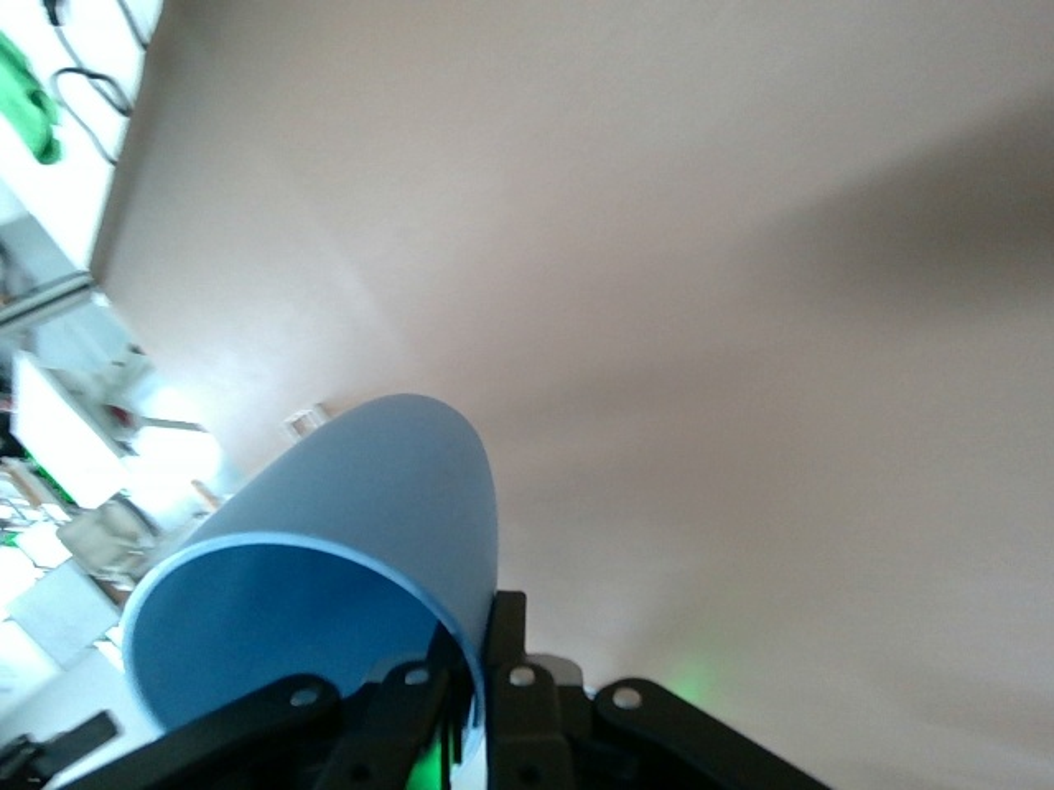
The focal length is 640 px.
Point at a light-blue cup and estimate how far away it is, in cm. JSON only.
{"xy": [356, 543], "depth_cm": 11.5}
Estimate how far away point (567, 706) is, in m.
0.12
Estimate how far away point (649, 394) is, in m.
0.51
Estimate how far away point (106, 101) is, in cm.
75.3
